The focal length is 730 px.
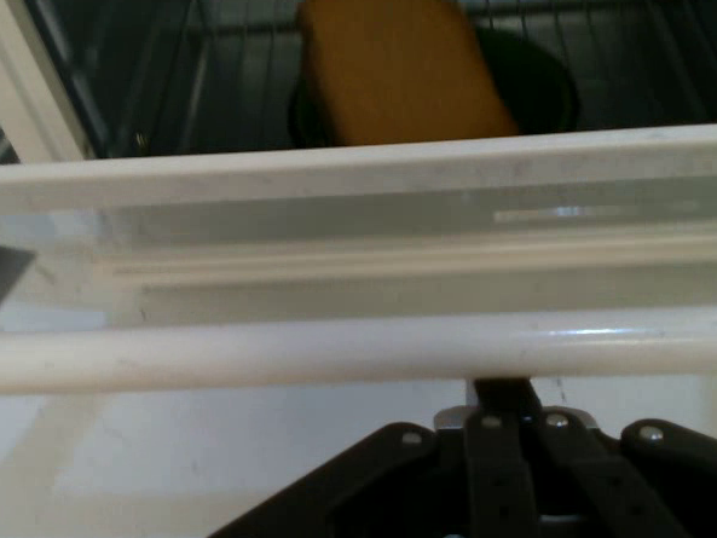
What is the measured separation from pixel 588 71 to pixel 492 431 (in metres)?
0.514

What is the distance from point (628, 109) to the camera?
55.4 cm

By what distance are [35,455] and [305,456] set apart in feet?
0.500

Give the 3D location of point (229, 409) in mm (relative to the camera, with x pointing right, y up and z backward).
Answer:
(-74, -80, -418)

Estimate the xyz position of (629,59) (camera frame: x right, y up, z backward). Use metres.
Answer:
(0.216, 0.167, -0.587)

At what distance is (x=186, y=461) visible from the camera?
0.400m

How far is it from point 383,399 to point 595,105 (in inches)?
11.74

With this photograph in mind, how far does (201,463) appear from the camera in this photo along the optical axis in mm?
398

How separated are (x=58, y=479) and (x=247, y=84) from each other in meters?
0.342

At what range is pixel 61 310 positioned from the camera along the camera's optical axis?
482 mm

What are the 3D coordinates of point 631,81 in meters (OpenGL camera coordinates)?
(0.212, 0.146, -0.572)

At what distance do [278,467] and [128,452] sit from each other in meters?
0.085

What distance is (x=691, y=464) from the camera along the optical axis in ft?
0.410

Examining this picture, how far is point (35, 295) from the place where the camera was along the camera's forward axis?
1.624 ft

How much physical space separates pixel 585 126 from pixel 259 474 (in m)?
0.348

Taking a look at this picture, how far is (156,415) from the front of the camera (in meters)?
0.421

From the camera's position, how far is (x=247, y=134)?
568 millimetres

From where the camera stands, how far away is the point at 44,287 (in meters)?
0.499
